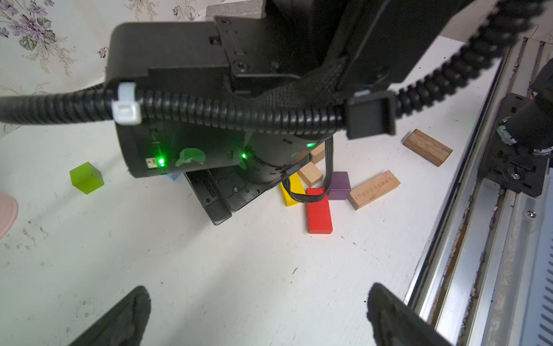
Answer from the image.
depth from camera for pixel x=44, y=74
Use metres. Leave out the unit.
0.421

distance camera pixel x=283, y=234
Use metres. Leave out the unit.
0.308

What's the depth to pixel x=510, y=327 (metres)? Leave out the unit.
0.261

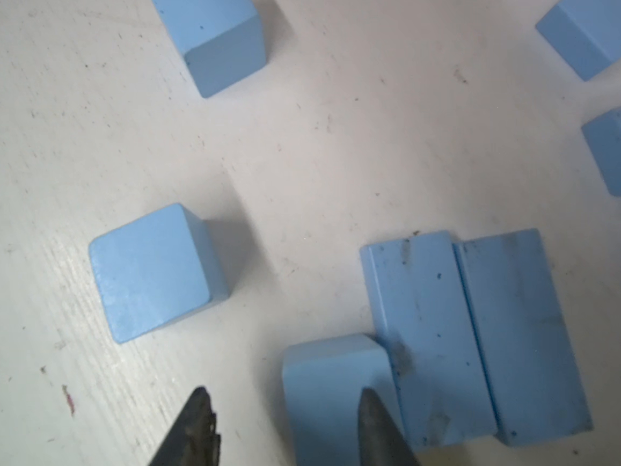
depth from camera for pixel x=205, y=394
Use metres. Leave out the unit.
0.095

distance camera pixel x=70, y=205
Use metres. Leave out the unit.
0.134

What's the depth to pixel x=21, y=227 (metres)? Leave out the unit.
0.131

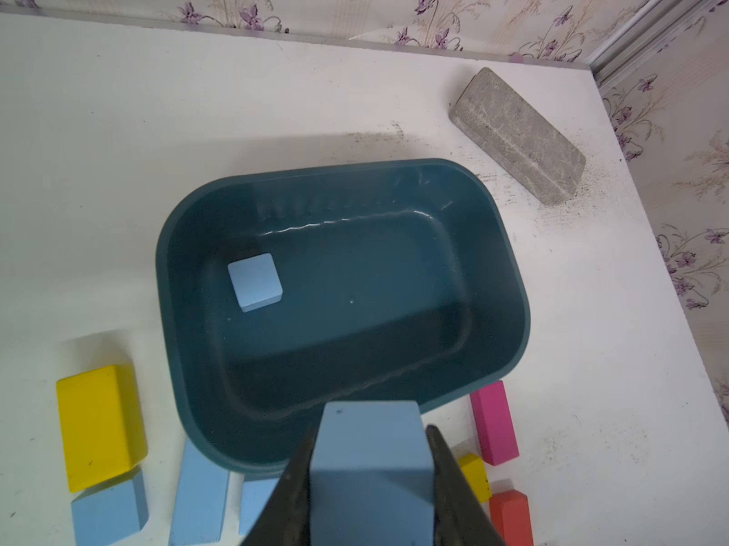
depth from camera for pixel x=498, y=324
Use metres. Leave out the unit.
0.258

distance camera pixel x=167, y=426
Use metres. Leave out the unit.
0.212

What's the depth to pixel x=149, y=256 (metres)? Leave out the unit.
0.231

